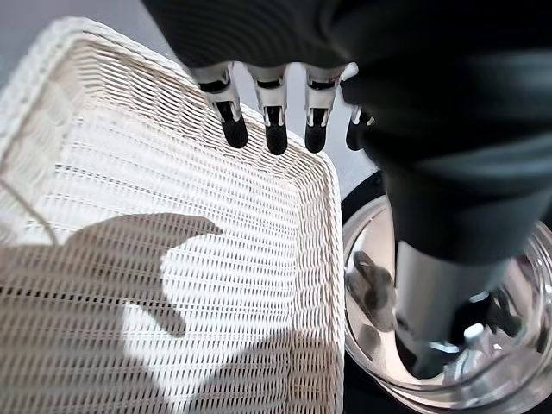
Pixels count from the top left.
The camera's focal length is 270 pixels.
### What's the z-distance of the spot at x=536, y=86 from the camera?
around 4.3 cm

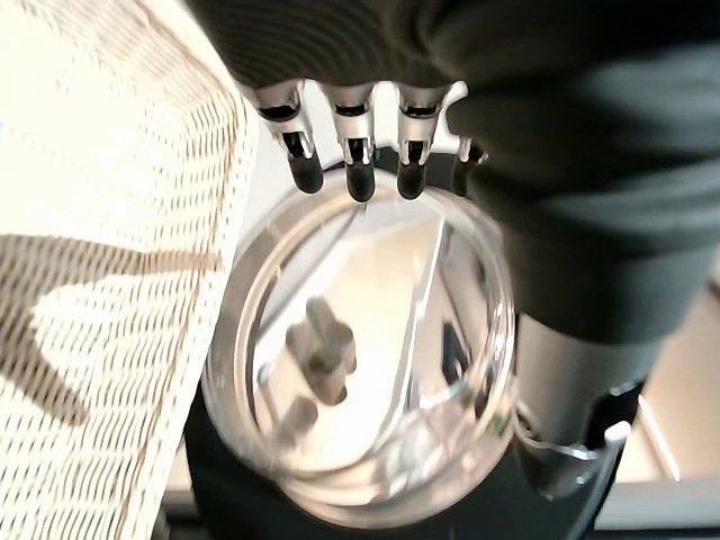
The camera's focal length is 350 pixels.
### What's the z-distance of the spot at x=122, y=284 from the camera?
around 22.6 cm

